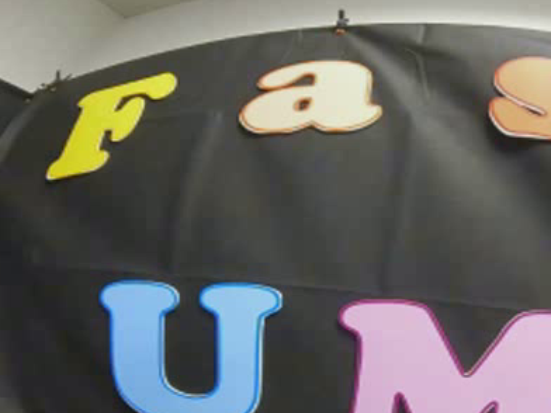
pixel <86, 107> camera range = 0.844m
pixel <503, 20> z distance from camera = 0.830m
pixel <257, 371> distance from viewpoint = 0.638m
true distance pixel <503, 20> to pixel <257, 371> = 0.940m
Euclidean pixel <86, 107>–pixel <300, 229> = 0.532m
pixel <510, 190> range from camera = 0.599m
